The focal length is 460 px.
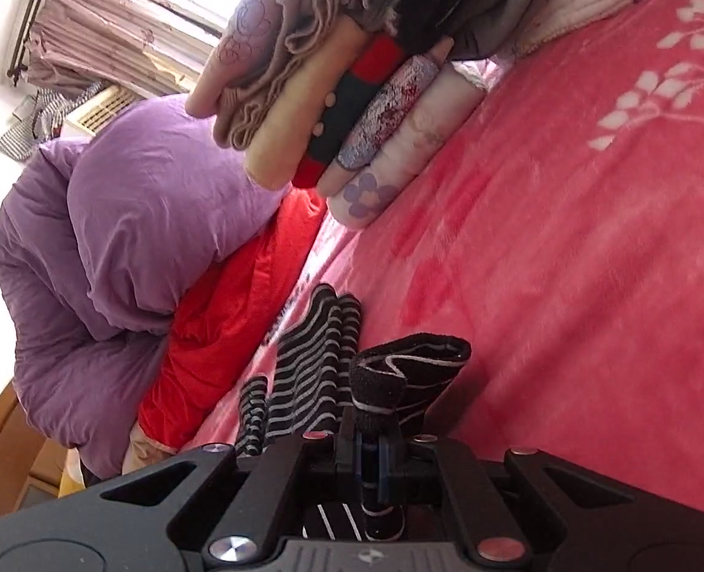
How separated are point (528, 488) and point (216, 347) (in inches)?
24.44

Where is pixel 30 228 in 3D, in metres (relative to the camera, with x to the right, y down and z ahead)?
(-0.614, -0.117, 0.708)

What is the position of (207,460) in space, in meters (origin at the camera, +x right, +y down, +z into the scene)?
(-0.028, 0.033, 0.081)

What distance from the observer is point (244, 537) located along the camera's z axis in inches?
2.24

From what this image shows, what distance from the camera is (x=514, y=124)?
0.270m

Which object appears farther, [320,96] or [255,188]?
[255,188]

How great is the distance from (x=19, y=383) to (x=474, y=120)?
979 mm

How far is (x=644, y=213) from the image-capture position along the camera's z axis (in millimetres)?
143

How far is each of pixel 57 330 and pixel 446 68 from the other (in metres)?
0.887

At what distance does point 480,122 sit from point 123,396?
0.775 meters

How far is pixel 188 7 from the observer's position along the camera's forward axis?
1763 mm

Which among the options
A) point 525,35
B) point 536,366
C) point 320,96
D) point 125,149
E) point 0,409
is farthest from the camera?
point 0,409

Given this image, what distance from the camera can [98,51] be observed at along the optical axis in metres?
1.913

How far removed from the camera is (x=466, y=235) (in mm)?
258

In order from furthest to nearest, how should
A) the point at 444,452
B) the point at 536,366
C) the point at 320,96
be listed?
the point at 320,96 → the point at 536,366 → the point at 444,452

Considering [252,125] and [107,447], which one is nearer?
[252,125]

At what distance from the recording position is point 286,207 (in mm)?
752

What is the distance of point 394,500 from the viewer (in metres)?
0.091

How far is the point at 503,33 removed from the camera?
1.017 feet

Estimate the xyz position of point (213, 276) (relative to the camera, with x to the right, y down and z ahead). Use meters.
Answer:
(-0.217, -0.016, 0.695)

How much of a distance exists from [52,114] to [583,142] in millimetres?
2403

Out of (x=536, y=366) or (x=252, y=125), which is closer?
(x=536, y=366)

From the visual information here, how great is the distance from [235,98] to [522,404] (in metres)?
0.364
